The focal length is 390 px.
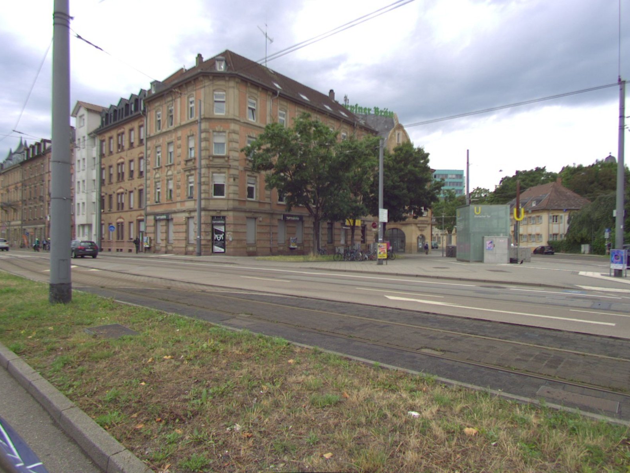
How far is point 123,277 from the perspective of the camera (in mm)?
15944

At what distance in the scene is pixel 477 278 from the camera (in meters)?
16.4

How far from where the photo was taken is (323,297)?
1036cm

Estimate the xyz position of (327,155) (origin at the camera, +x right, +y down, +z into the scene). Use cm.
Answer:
(101, -619, 3081)

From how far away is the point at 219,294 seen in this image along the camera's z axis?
440 inches

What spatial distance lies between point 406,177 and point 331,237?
1151 centimetres

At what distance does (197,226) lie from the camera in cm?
3270

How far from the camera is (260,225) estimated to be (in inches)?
1426

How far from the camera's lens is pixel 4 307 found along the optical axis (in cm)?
815

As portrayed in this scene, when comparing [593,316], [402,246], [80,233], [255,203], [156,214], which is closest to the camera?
[593,316]

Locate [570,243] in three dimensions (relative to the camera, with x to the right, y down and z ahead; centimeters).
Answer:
(4044, 112, 6228)

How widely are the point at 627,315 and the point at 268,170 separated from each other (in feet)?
85.7

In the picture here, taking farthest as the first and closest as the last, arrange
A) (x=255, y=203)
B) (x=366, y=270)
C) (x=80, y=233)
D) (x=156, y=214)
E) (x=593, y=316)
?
(x=80, y=233)
(x=156, y=214)
(x=255, y=203)
(x=366, y=270)
(x=593, y=316)

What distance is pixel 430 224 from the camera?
59.0 m

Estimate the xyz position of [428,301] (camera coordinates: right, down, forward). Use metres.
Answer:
(2.87, 1.60, 10.00)

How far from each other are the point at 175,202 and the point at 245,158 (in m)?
8.02

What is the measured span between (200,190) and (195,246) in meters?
4.85

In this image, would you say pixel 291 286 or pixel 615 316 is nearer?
pixel 615 316

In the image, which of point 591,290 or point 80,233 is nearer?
point 591,290

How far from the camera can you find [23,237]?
215 ft

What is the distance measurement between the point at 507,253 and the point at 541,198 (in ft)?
177

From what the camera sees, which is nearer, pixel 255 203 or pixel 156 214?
pixel 255 203

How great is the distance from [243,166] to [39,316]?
28679mm
